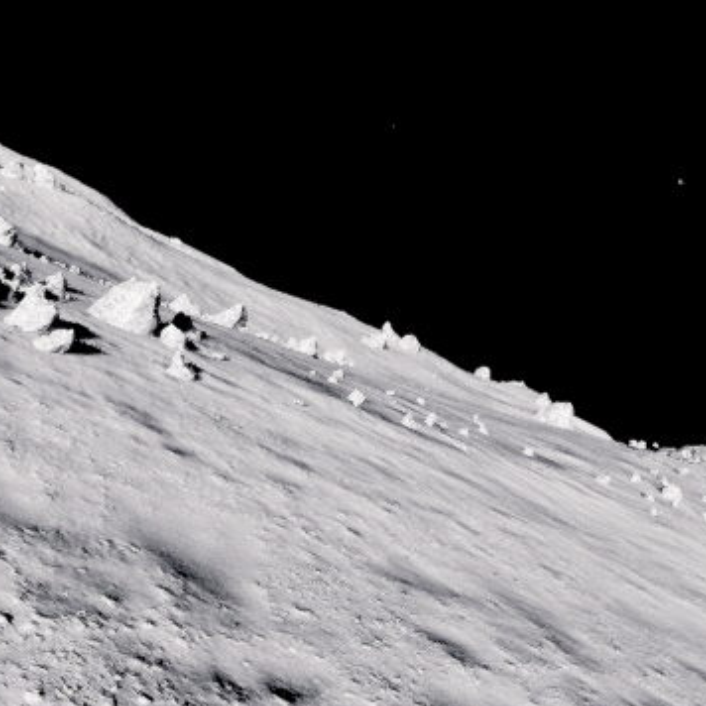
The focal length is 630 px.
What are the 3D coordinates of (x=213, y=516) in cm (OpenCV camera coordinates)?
(-127, 152, 671)

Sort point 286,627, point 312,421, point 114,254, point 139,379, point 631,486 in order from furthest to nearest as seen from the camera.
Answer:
point 114,254
point 631,486
point 312,421
point 139,379
point 286,627

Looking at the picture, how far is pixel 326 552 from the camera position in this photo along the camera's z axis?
6.96m

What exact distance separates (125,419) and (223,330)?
15333 mm

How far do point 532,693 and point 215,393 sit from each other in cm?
765

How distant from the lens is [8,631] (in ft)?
13.4

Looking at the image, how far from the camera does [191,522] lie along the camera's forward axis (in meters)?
6.38

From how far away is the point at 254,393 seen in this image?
13189 mm

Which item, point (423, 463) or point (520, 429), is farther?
point (520, 429)

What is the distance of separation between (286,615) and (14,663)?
203 centimetres

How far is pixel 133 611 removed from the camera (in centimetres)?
471

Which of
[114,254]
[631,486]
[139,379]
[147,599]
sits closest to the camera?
[147,599]

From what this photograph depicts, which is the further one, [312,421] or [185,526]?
[312,421]

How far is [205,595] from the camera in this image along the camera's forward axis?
523cm

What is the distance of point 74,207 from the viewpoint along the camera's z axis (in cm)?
7902

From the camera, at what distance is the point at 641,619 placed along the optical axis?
357 inches

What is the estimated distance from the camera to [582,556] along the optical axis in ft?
35.9

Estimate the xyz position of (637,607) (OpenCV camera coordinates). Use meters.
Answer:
(4.29, 3.74, 9.53)

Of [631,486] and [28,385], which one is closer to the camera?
[28,385]

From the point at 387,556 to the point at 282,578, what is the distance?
1829 mm

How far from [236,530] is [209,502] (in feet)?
1.84

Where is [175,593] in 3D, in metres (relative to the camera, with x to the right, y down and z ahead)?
(-1.20, 1.67, 5.10)

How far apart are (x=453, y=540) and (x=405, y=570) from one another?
1855 mm
